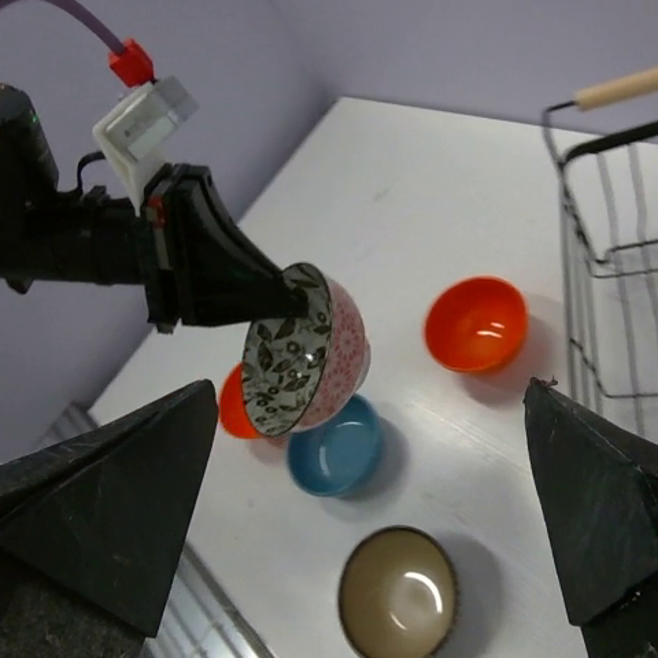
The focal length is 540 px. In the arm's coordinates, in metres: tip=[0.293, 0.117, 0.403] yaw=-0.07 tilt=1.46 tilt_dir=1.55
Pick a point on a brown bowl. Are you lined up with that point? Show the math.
Brown bowl: pixel (396, 596)
Spot straight below the gripper: (591, 579)
Gap right in the picture ≈ -0.174 m
Gap up in the picture ≈ -0.006 m
Picture right, in the arm's axes = (cos(yaw), sin(yaw)) = (cos(-0.07), sin(-0.07)) = (0.998, -0.070)
Picture up, in the arm's axes = (-sin(yaw), cos(yaw)) = (0.070, 0.998)
Move = gap right × picture right + gap up × picture up = -0.174 × (0.998, -0.070) + (-0.006) × (0.070, 0.998) = (-0.174, 0.006) m
New position = tip + move = (0.293, 0.117) + (-0.174, 0.006) = (0.119, 0.123) m
Length of the move = √((-0.174)² + 0.006²) = 0.174 m
Lined up (within 0.02 m)? 0.174 ≥ 0.02, so no
